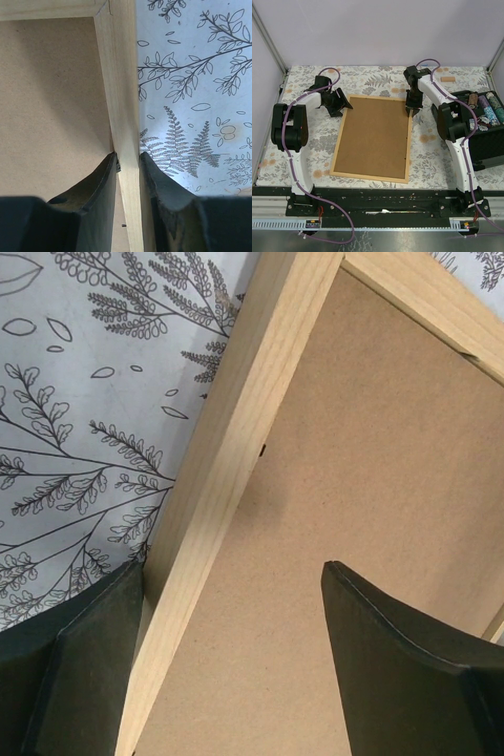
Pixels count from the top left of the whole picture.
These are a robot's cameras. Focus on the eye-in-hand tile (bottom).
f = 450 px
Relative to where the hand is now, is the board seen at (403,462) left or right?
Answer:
It's right for the board seen at (403,462).
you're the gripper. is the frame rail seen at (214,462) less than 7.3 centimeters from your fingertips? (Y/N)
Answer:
Y
